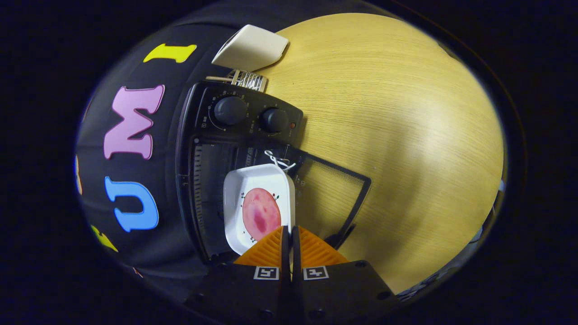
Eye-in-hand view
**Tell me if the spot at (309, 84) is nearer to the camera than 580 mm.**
yes

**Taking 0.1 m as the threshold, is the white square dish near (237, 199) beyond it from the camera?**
yes

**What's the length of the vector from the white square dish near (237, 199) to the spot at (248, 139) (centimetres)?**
11.7 cm

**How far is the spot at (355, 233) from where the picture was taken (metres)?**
0.193 m

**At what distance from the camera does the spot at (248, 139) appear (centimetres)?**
18.0 cm

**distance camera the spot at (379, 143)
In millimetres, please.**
174 mm

